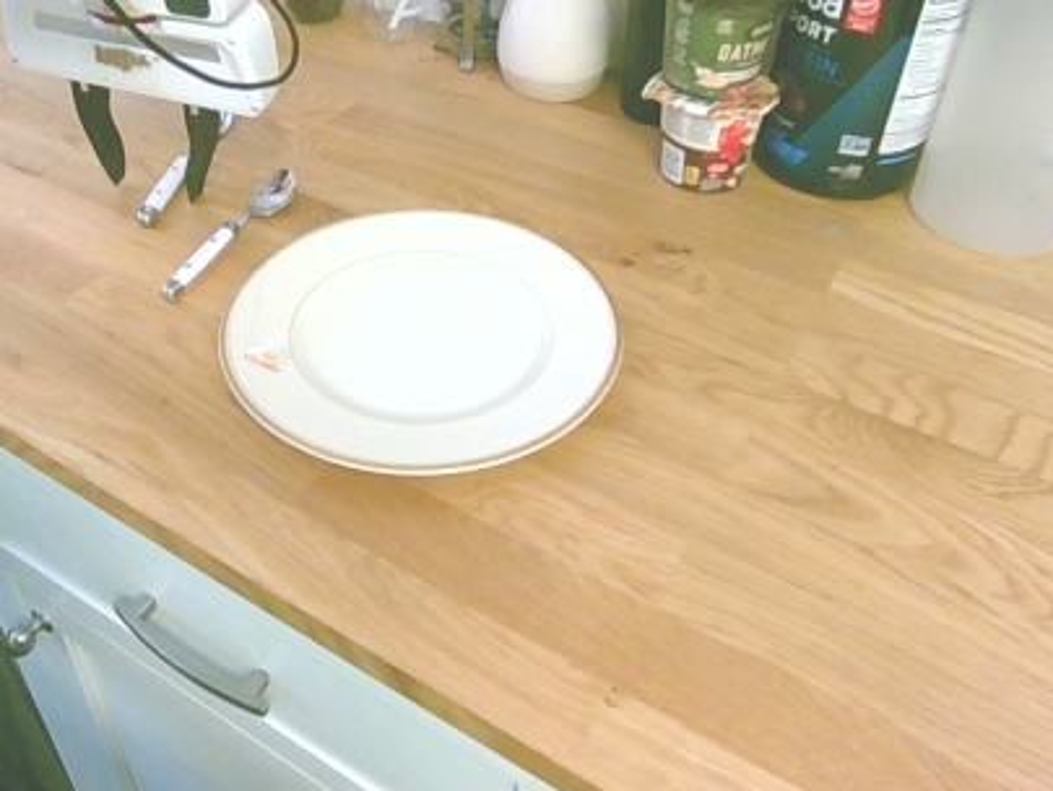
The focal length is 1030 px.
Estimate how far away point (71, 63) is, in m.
0.736
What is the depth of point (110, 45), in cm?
71.5
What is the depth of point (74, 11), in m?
0.705
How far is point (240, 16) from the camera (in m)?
0.683
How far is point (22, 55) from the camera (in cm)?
74.4
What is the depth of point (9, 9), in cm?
71.9
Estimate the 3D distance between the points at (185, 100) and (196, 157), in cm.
5.5
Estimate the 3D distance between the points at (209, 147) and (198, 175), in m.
0.026
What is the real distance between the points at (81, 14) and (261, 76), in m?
0.130
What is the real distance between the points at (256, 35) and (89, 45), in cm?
12.5
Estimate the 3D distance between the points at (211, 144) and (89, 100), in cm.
9.5
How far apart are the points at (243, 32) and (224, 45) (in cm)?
1.5
